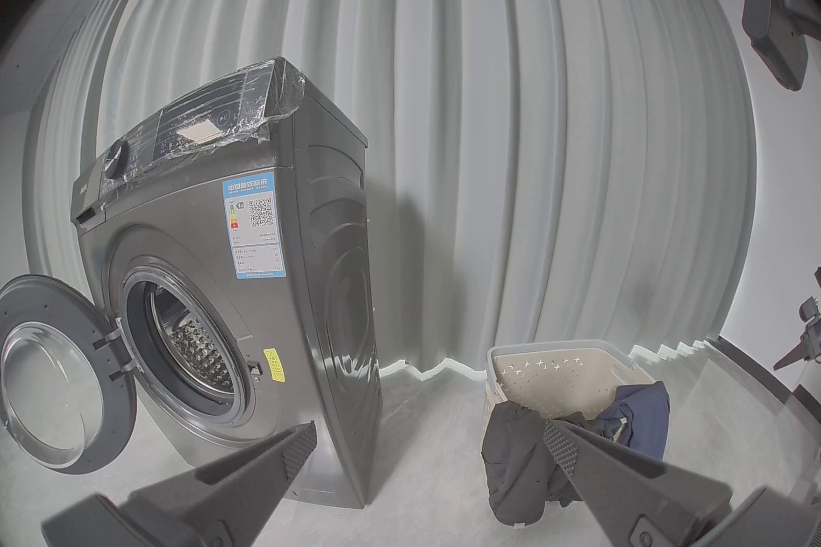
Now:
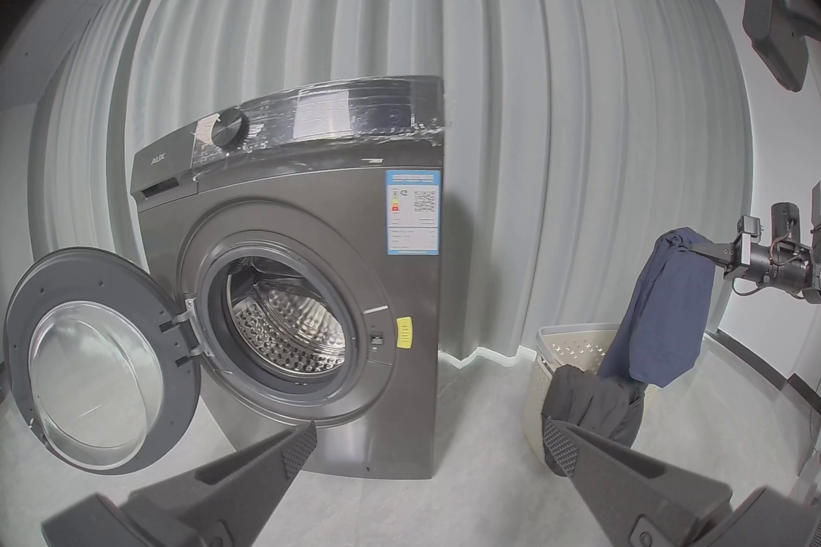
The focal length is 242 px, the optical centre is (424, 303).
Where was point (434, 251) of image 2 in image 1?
[281, 271]
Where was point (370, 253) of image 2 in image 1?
[223, 278]
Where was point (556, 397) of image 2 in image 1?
[494, 440]
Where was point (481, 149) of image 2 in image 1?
[432, 141]
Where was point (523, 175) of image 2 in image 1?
[484, 168]
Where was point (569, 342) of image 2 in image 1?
[529, 363]
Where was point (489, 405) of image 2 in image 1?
[446, 427]
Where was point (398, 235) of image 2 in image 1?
[242, 256]
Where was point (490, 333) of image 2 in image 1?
[457, 344]
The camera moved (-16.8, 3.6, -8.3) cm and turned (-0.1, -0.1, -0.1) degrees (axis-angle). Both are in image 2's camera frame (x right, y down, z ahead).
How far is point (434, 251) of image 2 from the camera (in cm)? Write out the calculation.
Same point in image 1: (281, 271)
Lens distortion: too large to triangulate
Estimated depth: about 32.0 cm
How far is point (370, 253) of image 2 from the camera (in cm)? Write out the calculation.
Same point in image 1: (223, 278)
Lens distortion: too large to triangulate
Estimated depth: about 32.1 cm
